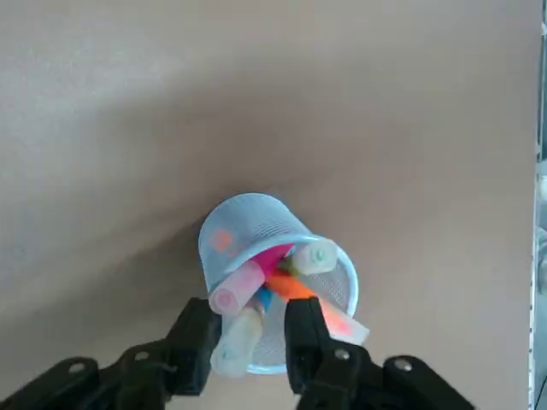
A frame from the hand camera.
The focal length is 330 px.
From the camera, how far is the spot at pixel x=87, y=313? Reply in plain English. -> In this image, the depth of the spot at pixel x=87, y=313 is roughly 0.25 metres.
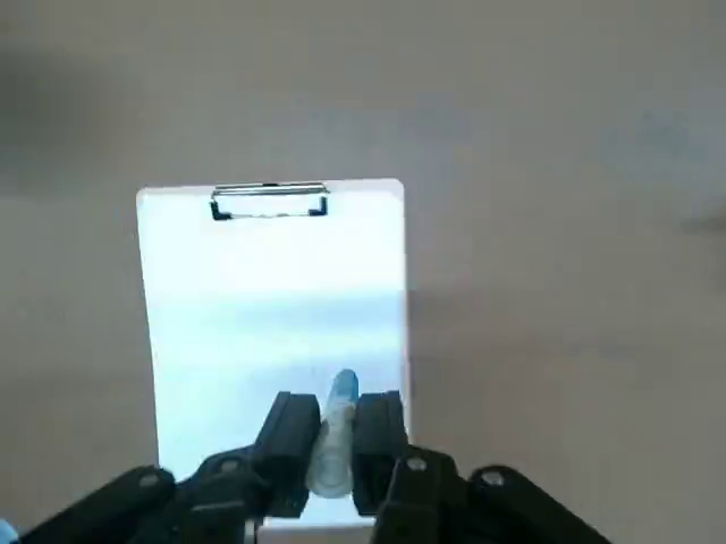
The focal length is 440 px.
From the camera, how far is the spot at pixel x=387, y=166? Reply in plain English. -> In this image, the depth of the spot at pixel x=387, y=166 is roughly 0.37 metres.
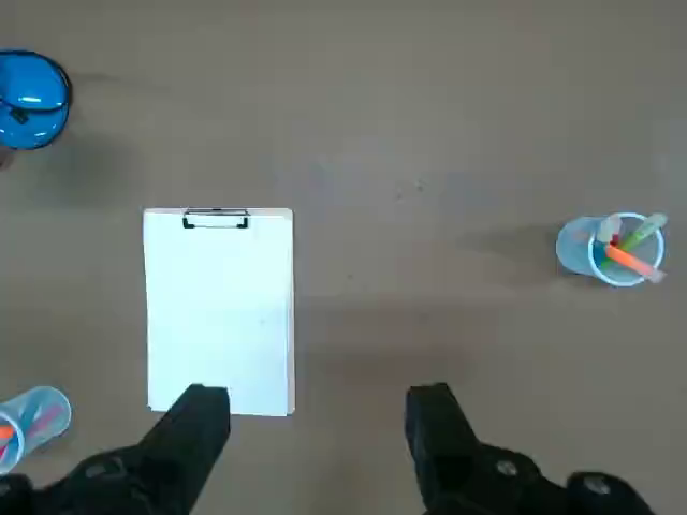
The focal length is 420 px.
From the camera, how far is the spot at pixel x=640, y=336? Reply in plain English. -> In this image, the depth of the spot at pixel x=640, y=336 is roughly 0.60 metres.
